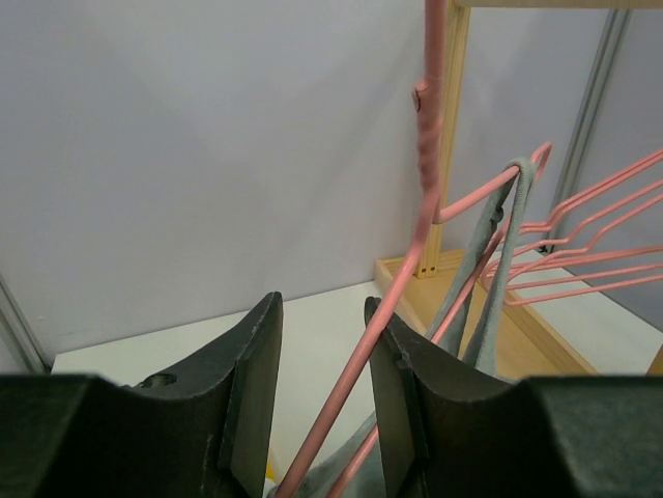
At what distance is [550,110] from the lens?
87.9 centimetres

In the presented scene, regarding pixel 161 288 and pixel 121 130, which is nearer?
pixel 121 130

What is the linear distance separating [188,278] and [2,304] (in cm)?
28.6

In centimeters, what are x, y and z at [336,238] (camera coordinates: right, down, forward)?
(0.6, -3.0, 84.0)

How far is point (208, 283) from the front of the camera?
0.784 metres

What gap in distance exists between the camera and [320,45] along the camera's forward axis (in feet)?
2.103

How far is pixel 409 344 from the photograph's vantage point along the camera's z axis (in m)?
0.095

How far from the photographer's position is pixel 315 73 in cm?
66.0

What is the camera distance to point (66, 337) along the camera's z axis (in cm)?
73.2

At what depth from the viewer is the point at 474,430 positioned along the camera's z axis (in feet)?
0.161

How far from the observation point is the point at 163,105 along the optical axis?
601 mm

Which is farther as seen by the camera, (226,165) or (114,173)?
(226,165)

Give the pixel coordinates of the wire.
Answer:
(427, 156)

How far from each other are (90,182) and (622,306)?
1106 millimetres

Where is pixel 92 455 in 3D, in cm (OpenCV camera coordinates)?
(-2.1, 1.8, 3.5)

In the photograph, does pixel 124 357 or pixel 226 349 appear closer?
pixel 226 349

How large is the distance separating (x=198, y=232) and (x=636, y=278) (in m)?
0.943

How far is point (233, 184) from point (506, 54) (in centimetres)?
57.5
